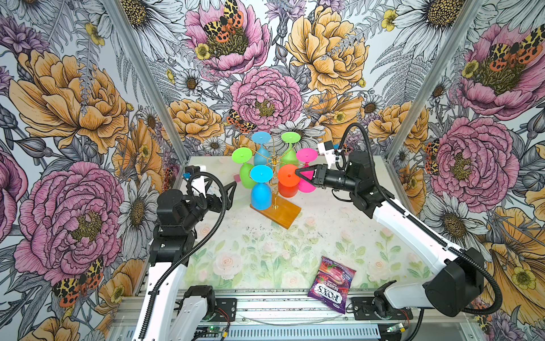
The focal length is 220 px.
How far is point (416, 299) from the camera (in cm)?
54.4
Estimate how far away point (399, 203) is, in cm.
53.6
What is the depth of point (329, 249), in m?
0.904
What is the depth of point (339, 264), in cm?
84.3
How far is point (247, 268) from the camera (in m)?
0.848
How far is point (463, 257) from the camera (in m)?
0.417
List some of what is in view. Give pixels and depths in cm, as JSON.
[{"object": "purple Fox's candy bag", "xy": [331, 284], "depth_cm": 78.9}]
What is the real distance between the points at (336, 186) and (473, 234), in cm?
55.2
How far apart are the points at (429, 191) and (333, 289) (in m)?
0.616
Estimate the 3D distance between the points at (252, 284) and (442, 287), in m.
0.606
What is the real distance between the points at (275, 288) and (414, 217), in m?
0.557
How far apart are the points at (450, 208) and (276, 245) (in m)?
0.712
